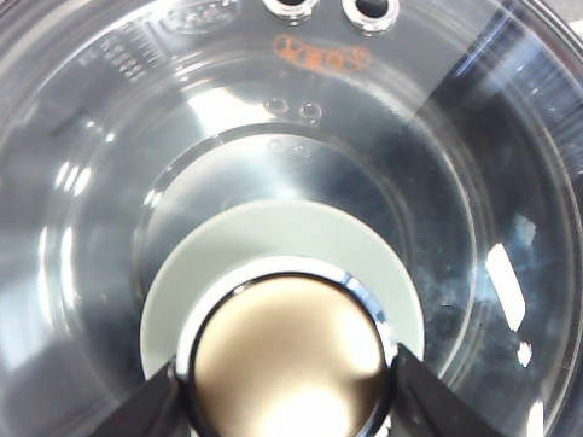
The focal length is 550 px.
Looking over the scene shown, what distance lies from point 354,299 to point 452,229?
0.434 ft

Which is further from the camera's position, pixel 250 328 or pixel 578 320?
pixel 578 320

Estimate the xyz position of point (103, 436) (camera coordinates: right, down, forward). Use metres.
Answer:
(-0.030, 0.034, 0.087)

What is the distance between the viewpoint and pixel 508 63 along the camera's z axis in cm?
18.3

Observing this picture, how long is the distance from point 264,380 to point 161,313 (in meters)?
0.039

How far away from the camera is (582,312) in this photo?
0.190 meters

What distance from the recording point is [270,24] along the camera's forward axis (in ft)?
0.588

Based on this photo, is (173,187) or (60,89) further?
(173,187)

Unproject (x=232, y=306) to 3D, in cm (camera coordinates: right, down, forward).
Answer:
(-1.2, 1.8, 11.2)

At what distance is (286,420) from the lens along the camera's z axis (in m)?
0.098

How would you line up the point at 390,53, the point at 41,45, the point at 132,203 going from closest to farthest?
1. the point at 41,45
2. the point at 390,53
3. the point at 132,203

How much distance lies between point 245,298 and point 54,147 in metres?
0.117

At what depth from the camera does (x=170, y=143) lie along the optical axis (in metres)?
0.223

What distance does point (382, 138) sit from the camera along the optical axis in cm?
22.8

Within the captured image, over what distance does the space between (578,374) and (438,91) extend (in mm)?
111

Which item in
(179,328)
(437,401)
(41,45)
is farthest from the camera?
(41,45)

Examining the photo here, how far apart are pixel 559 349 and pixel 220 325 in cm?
14.0

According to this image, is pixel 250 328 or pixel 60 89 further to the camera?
pixel 60 89

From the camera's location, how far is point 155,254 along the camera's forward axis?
259mm

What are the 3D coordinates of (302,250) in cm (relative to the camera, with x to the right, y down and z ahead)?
(0.3, 0.8, 13.4)

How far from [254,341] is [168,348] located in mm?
30

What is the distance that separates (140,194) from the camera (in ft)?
0.801

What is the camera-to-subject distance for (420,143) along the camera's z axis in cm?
22.4
